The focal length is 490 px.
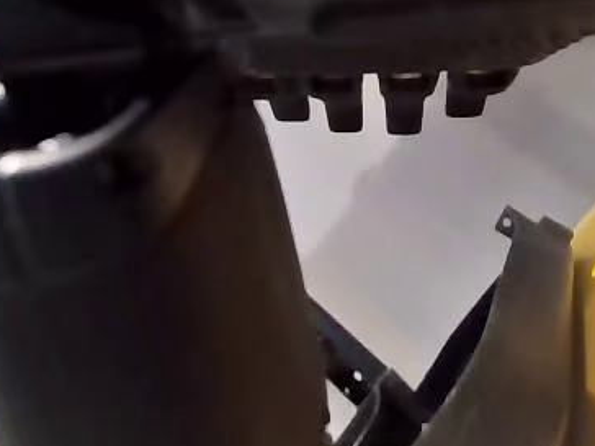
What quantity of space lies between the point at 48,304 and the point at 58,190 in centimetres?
1.1

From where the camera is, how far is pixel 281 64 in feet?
0.253

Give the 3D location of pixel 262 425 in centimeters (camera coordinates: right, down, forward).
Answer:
(-0.5, 2.8, 7.2)

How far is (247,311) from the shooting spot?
6.7 centimetres

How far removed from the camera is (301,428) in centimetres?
8.1

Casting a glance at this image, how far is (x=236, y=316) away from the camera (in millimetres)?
64

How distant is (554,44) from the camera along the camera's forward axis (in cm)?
7.3

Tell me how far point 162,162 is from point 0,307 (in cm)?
2.0

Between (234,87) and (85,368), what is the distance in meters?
0.038

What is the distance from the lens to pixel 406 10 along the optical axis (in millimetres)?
64

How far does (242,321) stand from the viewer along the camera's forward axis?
6.6 cm

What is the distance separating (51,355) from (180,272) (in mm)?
14

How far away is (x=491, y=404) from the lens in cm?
17.8

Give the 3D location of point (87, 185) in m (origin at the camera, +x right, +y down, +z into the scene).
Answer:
(-0.019, -0.003, 0.046)

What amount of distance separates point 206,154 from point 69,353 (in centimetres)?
2.6

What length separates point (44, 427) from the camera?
2.26 inches

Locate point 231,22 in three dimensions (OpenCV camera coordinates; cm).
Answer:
(-0.9, -2.7, 6.5)
